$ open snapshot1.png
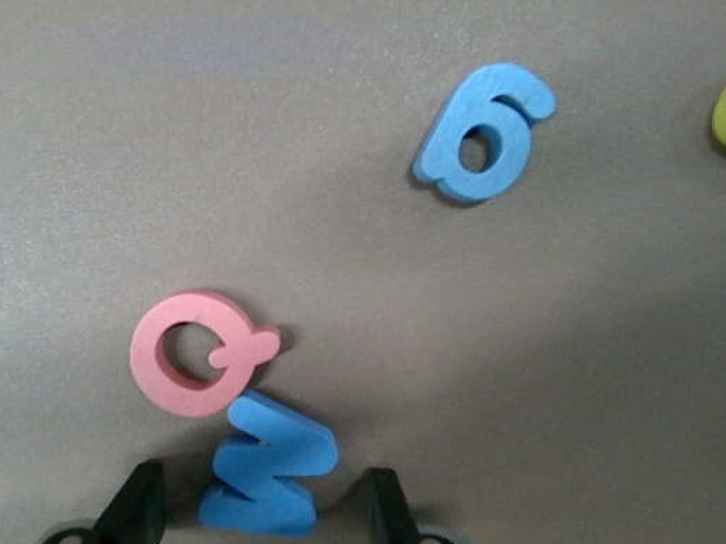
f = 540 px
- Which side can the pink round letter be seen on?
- Left.
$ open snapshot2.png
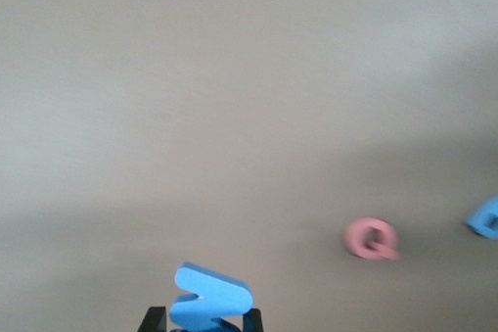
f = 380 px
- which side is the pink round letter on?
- Right.
